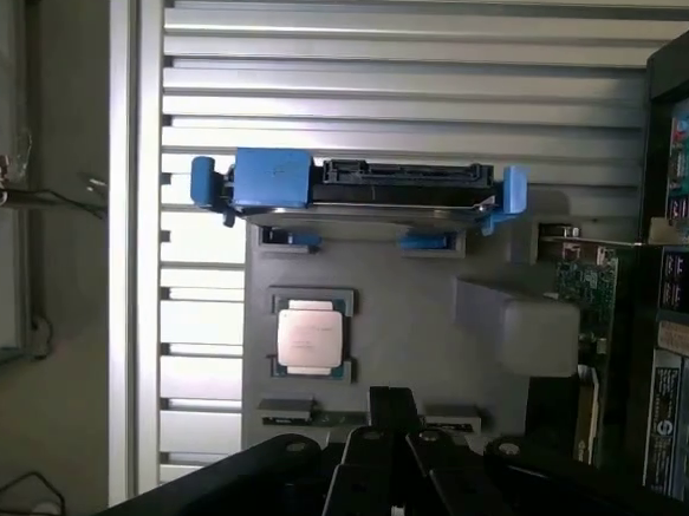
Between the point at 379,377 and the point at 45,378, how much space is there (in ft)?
3.87

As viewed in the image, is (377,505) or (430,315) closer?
(377,505)

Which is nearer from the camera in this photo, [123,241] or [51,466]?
[123,241]

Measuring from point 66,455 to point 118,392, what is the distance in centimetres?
109.3

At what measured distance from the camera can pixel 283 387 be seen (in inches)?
12.41

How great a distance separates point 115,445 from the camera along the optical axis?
1.073 feet

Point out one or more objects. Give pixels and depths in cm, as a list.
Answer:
- grey fixture (447,373): 31.2 cm
- cpu (312,339): 30.3 cm

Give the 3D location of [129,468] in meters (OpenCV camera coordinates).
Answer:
(-0.154, 0.151, 0.328)

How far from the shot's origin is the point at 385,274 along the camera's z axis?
1.025 feet

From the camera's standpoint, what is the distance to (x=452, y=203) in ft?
0.55

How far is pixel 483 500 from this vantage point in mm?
77

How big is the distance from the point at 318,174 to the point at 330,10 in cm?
20.6

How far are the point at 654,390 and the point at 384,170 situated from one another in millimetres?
260

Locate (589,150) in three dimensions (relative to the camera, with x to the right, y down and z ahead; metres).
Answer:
(0.166, -0.073, 0.314)

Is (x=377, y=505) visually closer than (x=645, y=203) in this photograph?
Yes

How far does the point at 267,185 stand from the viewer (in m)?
0.16

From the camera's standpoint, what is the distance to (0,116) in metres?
1.02

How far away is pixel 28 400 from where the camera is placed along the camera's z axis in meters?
1.17
